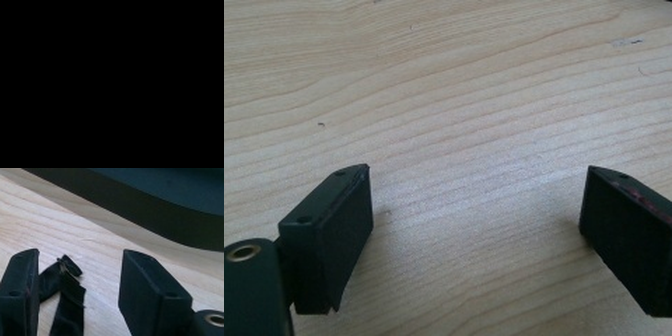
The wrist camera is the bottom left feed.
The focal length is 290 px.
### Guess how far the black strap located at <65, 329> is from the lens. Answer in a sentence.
Its depth is about 14.6 cm.

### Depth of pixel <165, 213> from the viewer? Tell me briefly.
Depth: 17.1 cm.

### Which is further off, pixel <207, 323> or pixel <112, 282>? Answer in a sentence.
Pixel <112, 282> is further.

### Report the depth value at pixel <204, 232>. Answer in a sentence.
It's roughly 17.1 cm from the lens.

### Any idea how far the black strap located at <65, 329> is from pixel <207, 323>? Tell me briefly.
About 9.1 cm.

